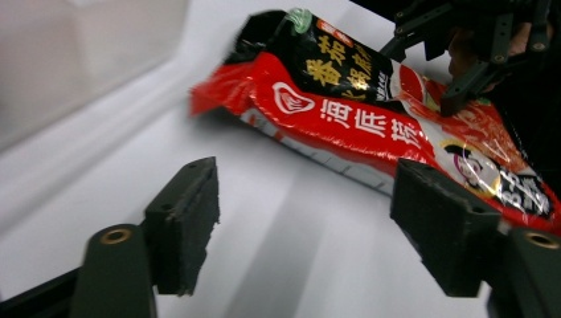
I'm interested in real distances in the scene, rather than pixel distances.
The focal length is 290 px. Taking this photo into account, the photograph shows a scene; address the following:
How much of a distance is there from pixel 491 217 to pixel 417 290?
0.323ft

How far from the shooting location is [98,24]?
11.7 cm

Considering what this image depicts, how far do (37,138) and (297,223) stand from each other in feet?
0.404

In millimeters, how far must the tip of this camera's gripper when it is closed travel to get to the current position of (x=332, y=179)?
62

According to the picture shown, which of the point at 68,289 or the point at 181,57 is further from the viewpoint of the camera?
the point at 181,57

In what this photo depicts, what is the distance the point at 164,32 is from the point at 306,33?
0.102 meters

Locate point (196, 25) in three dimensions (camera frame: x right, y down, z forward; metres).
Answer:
(-0.066, -0.104, 0.224)

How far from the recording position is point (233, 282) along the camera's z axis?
0.116 m

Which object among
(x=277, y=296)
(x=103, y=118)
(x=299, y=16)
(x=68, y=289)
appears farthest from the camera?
(x=299, y=16)

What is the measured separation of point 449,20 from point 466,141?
0.124 metres

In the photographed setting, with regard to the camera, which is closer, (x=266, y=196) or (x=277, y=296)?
(x=277, y=296)

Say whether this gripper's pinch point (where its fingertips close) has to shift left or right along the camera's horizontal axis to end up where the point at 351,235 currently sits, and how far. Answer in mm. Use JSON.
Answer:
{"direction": "right", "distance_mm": 28}

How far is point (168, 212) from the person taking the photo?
0.207ft

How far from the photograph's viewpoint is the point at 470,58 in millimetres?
238

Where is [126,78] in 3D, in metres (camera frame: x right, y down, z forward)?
(-0.085, -0.044, 0.157)

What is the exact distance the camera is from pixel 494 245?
0.066 meters

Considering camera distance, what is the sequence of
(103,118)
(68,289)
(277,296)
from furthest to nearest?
(103,118) > (277,296) > (68,289)

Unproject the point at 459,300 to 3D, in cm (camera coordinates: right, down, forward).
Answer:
(9.4, 7.4, 14.9)

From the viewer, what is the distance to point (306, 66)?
198 mm

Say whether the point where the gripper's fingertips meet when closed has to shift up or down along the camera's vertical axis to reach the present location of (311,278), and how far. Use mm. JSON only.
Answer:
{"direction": "down", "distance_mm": 46}

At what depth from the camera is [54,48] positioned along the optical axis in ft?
0.347

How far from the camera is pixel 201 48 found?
208 mm

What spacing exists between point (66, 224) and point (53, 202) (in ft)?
0.038

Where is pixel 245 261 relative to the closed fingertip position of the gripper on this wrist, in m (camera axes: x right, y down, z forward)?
(-0.025, 0.037, 0.010)

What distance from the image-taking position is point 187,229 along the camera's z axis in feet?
0.219

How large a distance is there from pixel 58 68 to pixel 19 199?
5.2 centimetres
